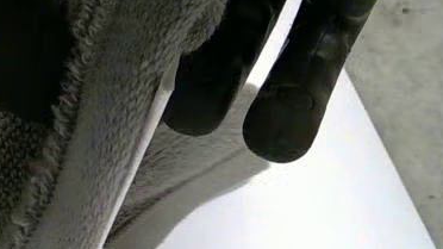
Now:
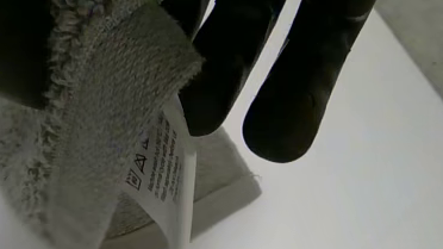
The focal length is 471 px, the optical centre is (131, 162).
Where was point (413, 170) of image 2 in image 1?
out of view
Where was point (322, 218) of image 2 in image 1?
out of view
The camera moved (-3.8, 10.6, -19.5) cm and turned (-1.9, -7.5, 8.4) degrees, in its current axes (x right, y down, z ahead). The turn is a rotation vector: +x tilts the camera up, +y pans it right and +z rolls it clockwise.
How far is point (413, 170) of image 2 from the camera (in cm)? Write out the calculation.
In image 1: out of view, so can't triangulate
Depth by eye ≈ 50.5 cm
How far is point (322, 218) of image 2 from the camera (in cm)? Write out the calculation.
In image 1: out of view, so can't triangulate
Depth by eye ≈ 38.8 cm
